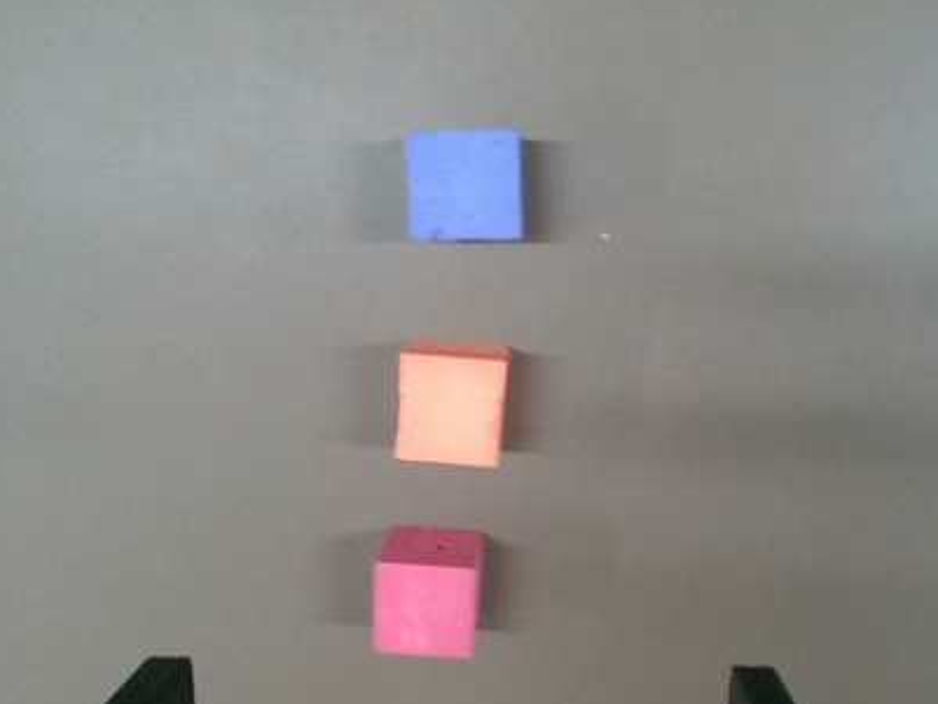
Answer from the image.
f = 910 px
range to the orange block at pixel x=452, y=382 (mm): 514
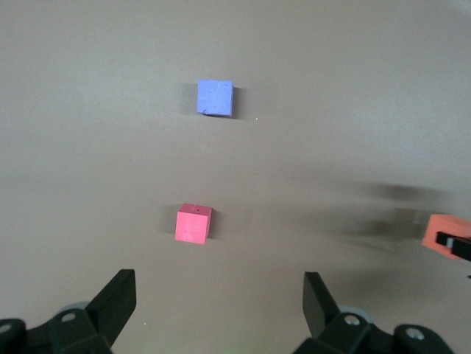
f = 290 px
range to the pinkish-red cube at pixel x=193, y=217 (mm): 550
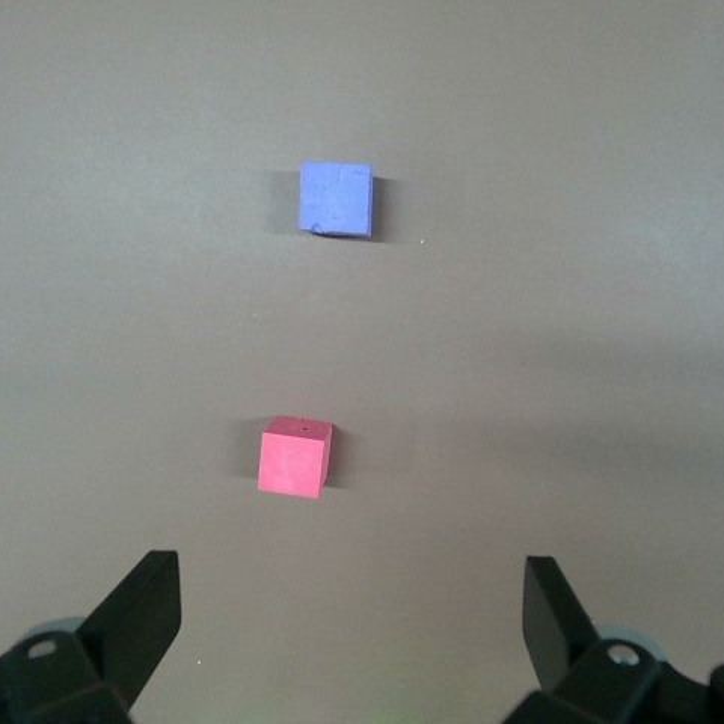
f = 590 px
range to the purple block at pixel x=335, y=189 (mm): 510
